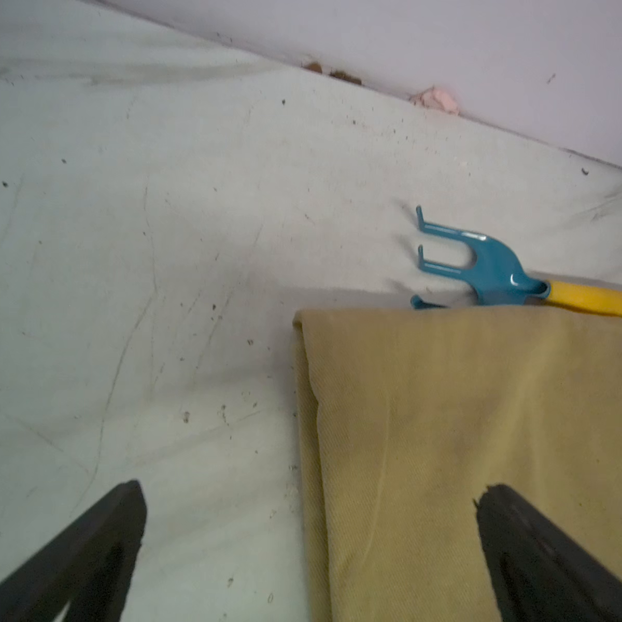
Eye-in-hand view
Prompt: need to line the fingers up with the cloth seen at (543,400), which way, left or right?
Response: right

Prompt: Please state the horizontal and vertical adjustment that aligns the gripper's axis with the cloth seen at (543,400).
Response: 145 millimetres to the right; 64 millimetres down

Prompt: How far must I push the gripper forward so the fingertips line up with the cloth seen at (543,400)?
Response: 113 millimetres

